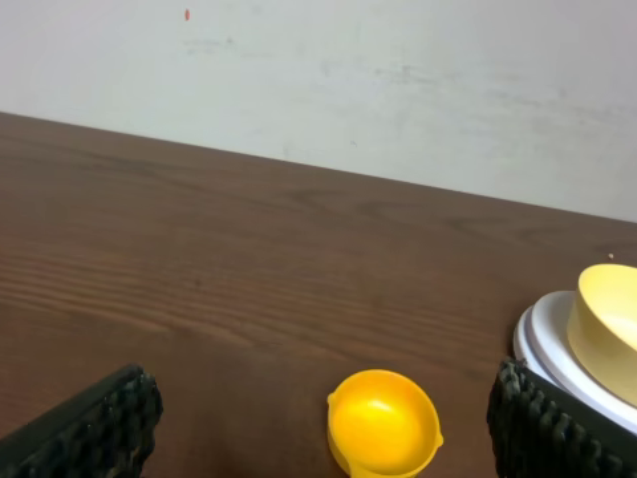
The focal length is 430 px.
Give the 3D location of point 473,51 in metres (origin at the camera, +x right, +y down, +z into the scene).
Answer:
(0.192, -0.233, 0.528)

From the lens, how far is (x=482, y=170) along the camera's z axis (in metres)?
0.61

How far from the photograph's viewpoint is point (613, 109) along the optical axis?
0.55 metres

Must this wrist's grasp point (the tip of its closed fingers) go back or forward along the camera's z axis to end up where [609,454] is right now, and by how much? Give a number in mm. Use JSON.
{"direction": "back", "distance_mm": 35}

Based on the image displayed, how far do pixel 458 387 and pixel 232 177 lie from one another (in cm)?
36.6

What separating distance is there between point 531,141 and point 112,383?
0.62m

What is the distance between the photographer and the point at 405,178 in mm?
620

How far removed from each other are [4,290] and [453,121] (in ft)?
1.72

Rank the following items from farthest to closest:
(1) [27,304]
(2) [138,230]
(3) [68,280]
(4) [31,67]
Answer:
(4) [31,67]
(2) [138,230]
(3) [68,280]
(1) [27,304]

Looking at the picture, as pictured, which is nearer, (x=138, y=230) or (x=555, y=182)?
(x=138, y=230)

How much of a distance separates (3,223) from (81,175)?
0.372ft

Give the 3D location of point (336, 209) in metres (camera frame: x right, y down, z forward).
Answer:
(0.022, -0.036, 0.518)

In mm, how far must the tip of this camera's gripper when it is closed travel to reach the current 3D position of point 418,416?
190

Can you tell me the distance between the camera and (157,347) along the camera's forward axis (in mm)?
304

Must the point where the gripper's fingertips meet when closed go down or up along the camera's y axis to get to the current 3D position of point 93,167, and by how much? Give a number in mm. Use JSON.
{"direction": "up", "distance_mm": 117}

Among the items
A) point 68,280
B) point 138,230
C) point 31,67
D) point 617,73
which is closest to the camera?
point 68,280

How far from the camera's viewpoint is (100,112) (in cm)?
59.7

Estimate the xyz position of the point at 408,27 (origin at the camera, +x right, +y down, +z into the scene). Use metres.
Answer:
(0.109, -0.257, 0.518)

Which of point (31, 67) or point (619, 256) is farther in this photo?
point (31, 67)

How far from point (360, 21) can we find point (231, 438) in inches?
18.69

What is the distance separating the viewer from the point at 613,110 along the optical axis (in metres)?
0.55

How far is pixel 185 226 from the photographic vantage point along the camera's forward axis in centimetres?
43.7

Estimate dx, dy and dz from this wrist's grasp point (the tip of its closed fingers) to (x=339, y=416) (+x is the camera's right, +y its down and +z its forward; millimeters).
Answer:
(11, 75, 168)

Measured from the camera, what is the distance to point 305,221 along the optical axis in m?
0.48

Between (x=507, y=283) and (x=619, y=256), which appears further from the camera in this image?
(x=619, y=256)

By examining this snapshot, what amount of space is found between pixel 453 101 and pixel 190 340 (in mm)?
445

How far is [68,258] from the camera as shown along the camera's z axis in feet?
1.21
